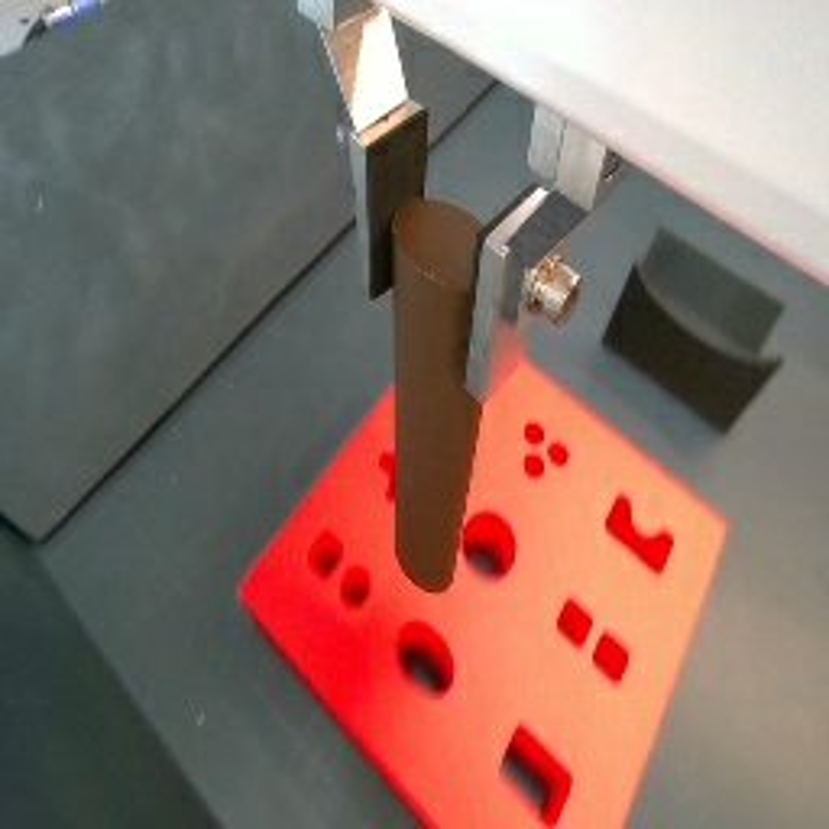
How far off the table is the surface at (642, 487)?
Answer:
~4.9 centimetres
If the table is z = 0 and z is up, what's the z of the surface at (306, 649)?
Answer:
~4.9 centimetres
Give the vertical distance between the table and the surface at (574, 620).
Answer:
~3.5 centimetres
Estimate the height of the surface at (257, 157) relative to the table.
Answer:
~7.1 centimetres
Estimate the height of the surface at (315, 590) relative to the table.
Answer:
~4.9 centimetres
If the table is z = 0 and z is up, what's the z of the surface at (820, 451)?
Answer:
~0.0 centimetres
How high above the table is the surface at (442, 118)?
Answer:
~1.7 centimetres
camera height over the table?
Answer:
~35.2 centimetres
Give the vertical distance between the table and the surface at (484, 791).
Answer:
~4.9 centimetres
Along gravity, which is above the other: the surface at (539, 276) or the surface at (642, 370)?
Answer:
the surface at (539, 276)
